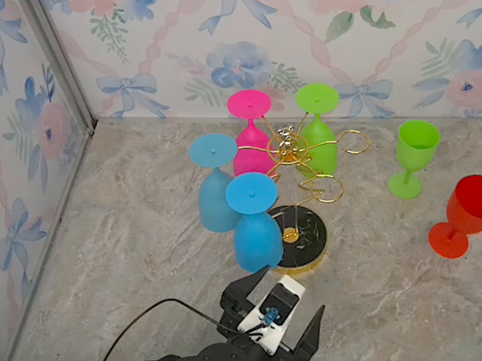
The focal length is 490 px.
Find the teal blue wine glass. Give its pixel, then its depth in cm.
(215, 151), 77.3 cm
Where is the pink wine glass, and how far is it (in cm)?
(255, 153), 77.2 cm
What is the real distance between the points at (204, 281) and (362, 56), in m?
0.605
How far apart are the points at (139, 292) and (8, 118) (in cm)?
41.7
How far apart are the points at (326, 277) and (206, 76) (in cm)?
55.0
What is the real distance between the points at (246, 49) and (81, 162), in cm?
49.7
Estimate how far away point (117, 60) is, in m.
1.129
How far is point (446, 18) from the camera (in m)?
1.050
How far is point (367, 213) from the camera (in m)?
1.066
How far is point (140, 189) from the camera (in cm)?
110.5
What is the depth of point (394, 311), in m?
0.926
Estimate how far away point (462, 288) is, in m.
0.956
